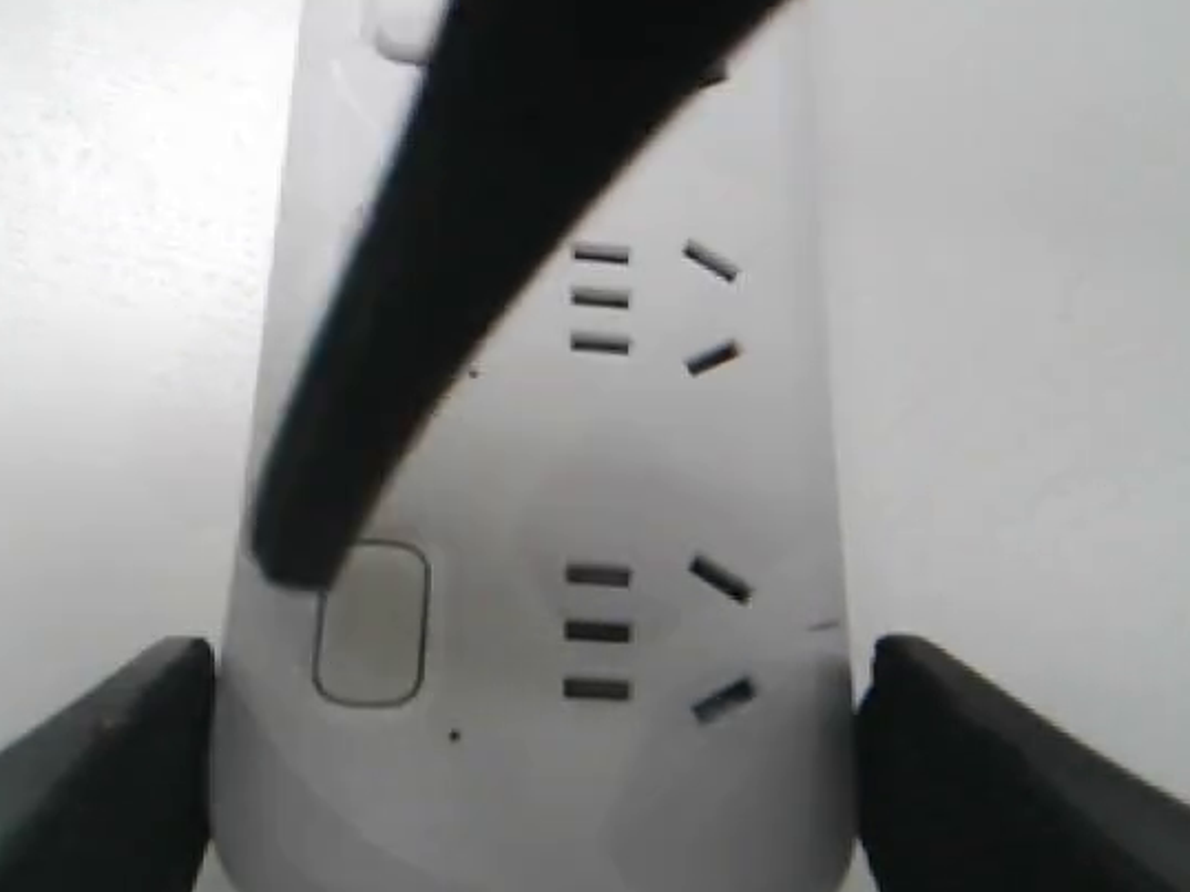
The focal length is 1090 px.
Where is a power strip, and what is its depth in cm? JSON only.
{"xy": [540, 786], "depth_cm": 11.1}
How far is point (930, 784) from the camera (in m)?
0.085
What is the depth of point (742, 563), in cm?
12.2
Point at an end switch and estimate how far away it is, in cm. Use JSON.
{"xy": [368, 627], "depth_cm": 11.4}
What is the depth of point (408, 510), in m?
0.119
